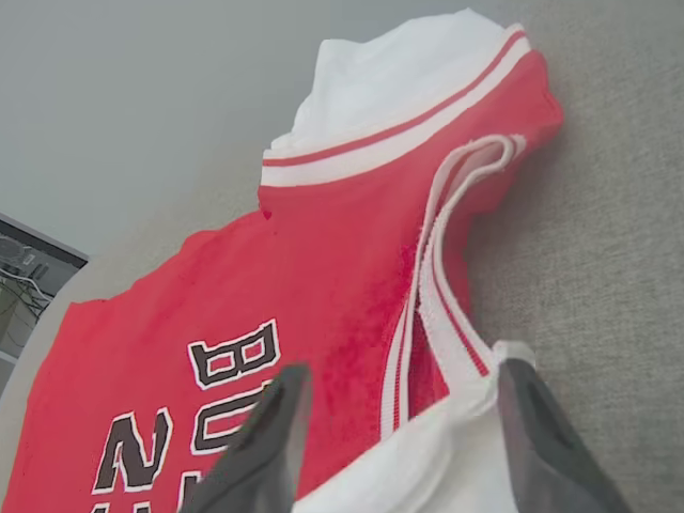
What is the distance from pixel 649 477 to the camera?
0.10m

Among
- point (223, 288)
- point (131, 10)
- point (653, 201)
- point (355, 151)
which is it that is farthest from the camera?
point (131, 10)

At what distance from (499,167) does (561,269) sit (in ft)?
0.11

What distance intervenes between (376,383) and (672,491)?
0.09 metres

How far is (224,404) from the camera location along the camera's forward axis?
0.23 m

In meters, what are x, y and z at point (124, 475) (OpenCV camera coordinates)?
(-0.112, 0.112, 0.268)

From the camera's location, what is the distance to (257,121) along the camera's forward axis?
2.446ft

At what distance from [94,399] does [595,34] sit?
0.34 metres

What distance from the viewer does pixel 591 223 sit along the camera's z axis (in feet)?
0.49

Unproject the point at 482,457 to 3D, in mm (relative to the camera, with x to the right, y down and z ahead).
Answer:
(34, 49, 121)

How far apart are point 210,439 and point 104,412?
12.9 centimetres

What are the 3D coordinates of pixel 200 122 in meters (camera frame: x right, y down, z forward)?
(-0.189, -0.178, 0.764)

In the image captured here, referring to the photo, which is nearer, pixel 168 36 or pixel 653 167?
pixel 653 167

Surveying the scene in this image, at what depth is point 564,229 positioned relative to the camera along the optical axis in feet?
0.51

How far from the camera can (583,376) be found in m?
0.13

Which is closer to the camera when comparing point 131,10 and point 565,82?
point 565,82

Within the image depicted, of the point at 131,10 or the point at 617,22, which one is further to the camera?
the point at 131,10

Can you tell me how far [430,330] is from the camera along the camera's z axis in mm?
148

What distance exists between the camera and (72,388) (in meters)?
0.38

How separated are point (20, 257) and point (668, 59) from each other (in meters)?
1.66

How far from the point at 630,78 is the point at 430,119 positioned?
0.07m

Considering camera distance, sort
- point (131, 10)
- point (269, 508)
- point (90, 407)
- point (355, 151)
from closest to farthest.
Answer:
point (269, 508), point (355, 151), point (90, 407), point (131, 10)

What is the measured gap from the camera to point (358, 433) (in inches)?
6.49
